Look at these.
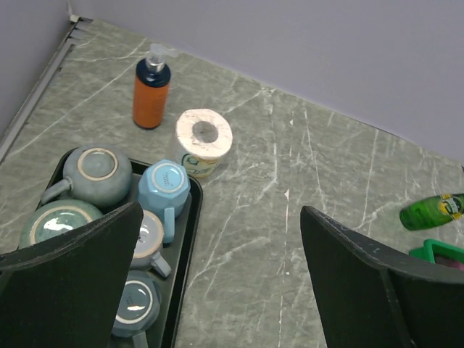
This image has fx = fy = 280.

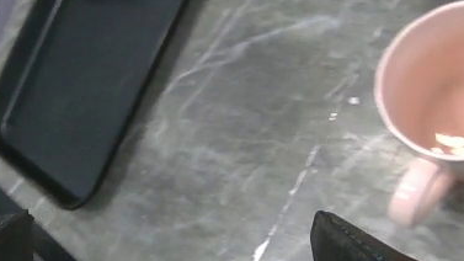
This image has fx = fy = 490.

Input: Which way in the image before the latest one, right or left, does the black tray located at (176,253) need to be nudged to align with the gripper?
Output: Right.
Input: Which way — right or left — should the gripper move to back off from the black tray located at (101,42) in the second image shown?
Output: Right.
